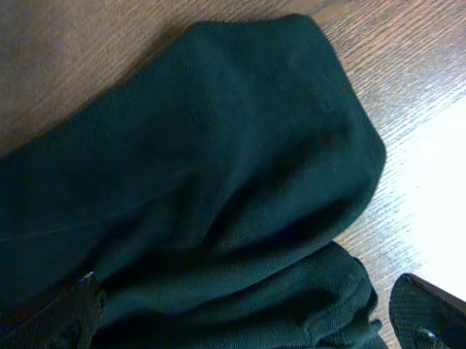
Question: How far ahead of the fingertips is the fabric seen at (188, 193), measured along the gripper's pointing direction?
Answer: approximately 3.4 in

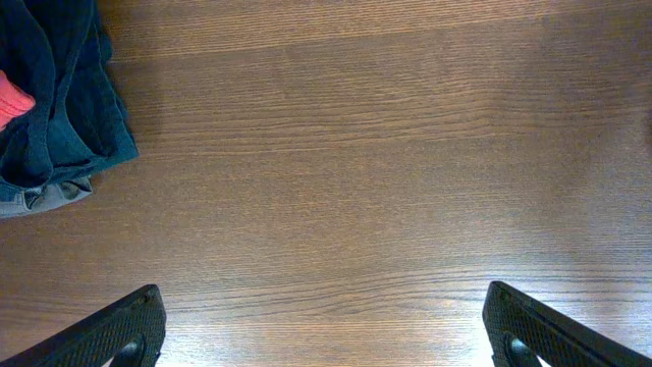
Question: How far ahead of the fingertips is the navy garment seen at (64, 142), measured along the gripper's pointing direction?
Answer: approximately 7.9 in

